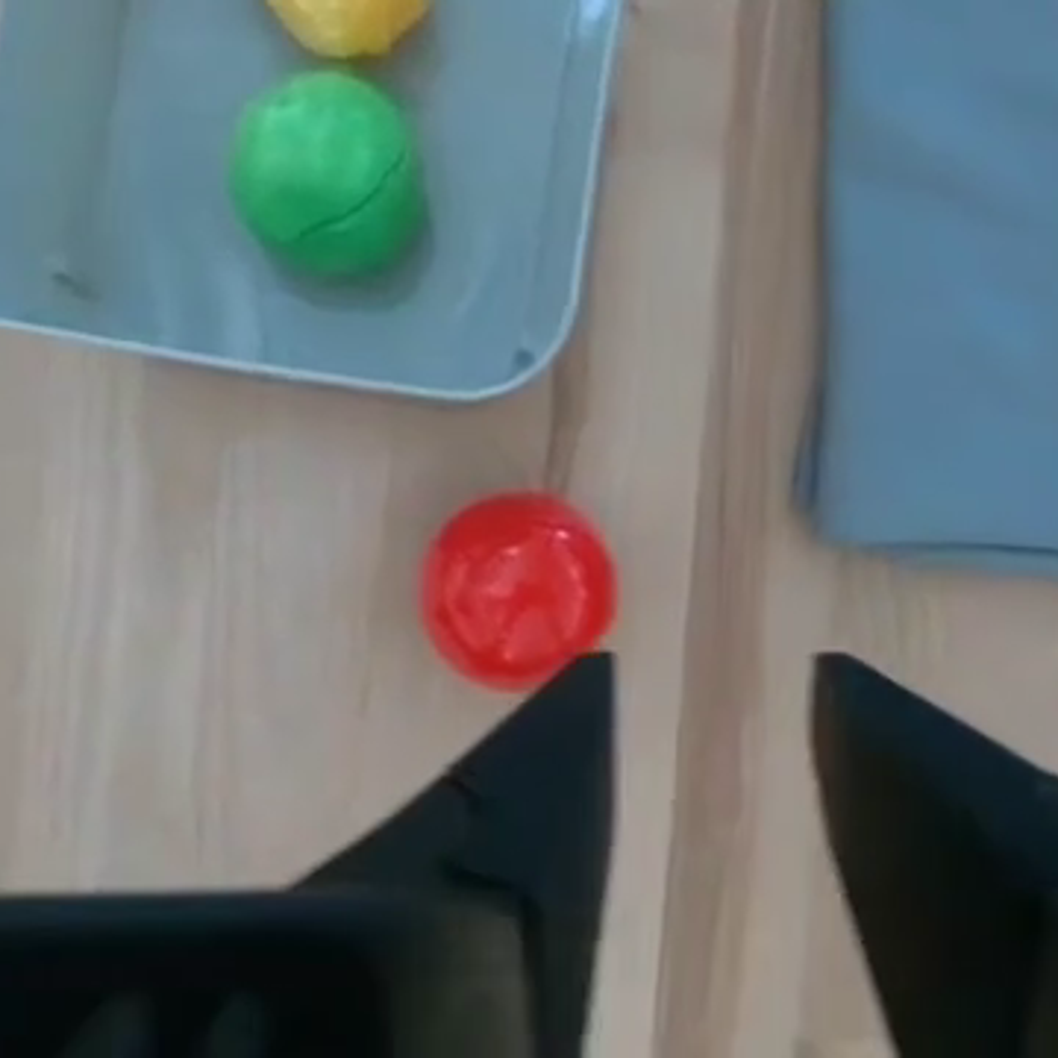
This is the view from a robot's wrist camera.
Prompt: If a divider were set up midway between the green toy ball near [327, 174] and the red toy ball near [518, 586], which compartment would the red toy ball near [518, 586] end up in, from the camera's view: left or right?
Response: right

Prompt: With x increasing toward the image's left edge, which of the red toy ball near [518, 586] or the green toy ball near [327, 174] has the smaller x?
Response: the red toy ball

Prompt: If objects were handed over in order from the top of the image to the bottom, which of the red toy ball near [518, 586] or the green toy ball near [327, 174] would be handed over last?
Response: the red toy ball

